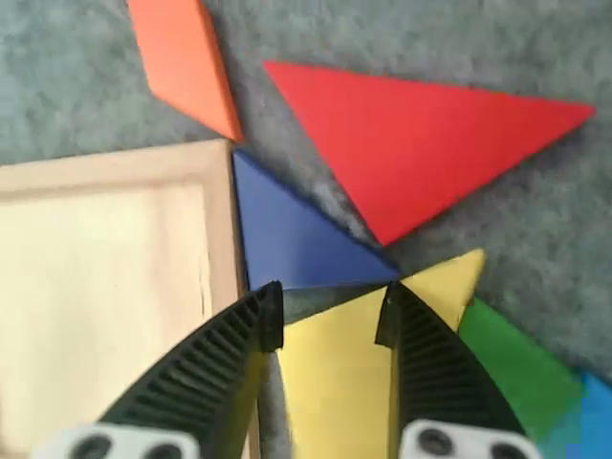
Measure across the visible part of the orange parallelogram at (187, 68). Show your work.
Real span ~ 2.6 cm
Opposite edges: (147, 81), (220, 59)
Span in the image = sqrt((220 - 147)**2 + (81 - 59)**2) = 76 px
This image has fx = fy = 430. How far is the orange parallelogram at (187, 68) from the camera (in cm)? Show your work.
Depth = focal length * real span / span in the image = 430 * 2.6 / 76 = 14.7 cm
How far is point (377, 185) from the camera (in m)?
0.124
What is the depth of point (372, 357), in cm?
12.7
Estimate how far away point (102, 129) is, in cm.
15.4
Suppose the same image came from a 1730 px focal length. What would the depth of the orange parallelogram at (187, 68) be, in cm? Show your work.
Depth = focal length * real span / span in the image = 1730 * 2.6 / 76 = 59.2 cm
